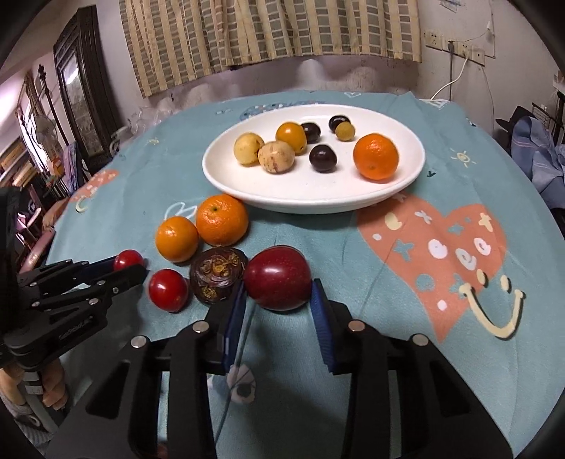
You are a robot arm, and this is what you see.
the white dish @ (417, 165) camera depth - 0.165 m
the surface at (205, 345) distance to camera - 0.069 m
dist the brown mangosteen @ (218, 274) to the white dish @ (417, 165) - 0.192 m
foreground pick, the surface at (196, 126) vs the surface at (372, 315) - The surface at (372, 315)
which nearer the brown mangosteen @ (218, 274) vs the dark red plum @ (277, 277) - The dark red plum
